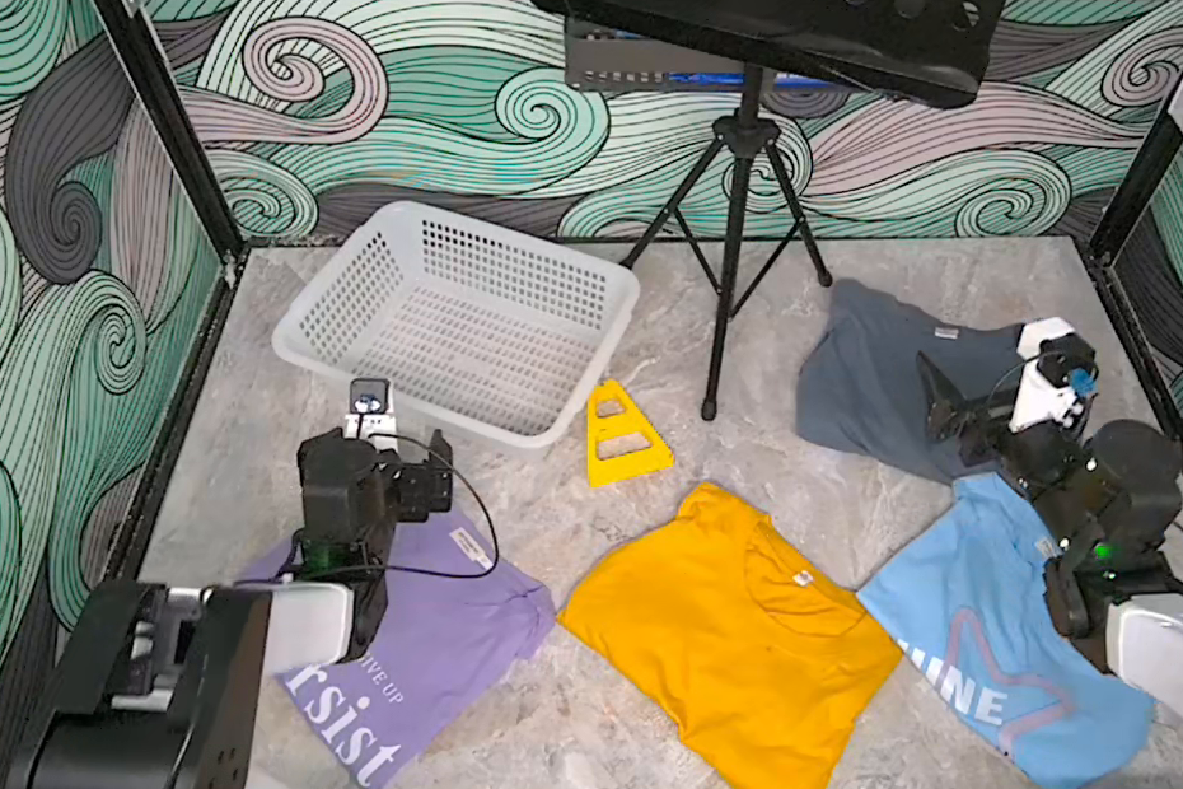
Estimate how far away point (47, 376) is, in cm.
89.4
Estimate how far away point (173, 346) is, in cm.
114.1
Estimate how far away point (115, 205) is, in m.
1.005
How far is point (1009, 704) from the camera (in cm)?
83.9
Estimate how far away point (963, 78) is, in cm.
76.7
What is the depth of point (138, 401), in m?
1.058
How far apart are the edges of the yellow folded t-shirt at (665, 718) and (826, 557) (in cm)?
23.0
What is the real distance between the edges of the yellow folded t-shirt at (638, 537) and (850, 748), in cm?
27.5
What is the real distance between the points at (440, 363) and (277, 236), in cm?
35.0
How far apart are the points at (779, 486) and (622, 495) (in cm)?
17.0
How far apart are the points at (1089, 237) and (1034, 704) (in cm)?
68.9
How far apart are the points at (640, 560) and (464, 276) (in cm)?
43.1
